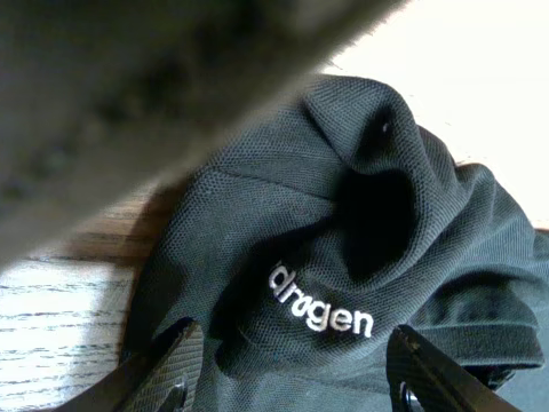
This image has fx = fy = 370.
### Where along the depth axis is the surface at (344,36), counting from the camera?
10.6 cm.

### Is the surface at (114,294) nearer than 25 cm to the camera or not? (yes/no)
Yes.

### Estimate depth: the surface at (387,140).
10.4 cm.

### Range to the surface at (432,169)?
10.8 cm.

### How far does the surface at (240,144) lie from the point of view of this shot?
10.5 cm.

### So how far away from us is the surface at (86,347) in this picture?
11.1 cm.

